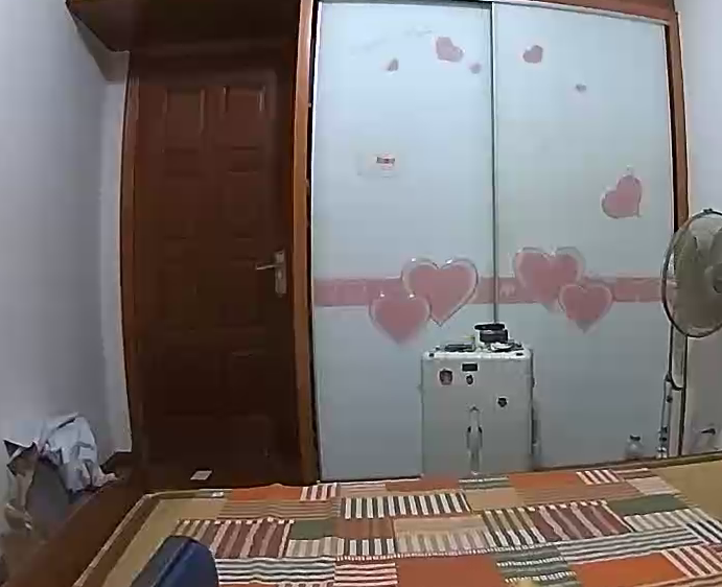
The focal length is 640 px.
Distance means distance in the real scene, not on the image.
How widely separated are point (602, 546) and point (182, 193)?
8.147 feet

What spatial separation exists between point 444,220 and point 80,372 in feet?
5.475

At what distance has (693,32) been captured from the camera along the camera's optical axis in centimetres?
222.5

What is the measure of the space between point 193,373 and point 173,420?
0.826ft

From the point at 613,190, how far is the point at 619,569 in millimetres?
1758

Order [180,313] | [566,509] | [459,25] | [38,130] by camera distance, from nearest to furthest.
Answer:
[566,509], [38,130], [459,25], [180,313]

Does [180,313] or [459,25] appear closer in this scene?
[459,25]

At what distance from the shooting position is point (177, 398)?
9.741ft

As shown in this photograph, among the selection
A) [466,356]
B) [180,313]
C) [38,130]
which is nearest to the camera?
[466,356]

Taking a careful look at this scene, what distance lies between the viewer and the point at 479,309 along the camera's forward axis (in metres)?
2.382

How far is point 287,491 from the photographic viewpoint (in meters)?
1.503

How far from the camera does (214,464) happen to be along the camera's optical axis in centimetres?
296.4

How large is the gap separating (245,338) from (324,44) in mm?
1358

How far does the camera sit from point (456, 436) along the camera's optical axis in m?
2.019

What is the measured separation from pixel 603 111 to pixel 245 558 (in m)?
2.113

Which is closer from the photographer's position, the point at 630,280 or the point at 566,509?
the point at 566,509

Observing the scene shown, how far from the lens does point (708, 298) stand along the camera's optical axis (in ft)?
6.124

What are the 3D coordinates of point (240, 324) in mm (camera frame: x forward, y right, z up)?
(2962, -562, -135)

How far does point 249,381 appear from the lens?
2962 mm

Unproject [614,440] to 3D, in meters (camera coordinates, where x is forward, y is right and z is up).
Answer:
(2.368, 1.003, -0.581)

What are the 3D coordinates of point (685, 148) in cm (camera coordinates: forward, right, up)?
(236.2, 130.7, 62.9)

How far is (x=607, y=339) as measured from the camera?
237.5cm

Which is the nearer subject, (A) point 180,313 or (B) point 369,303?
(B) point 369,303
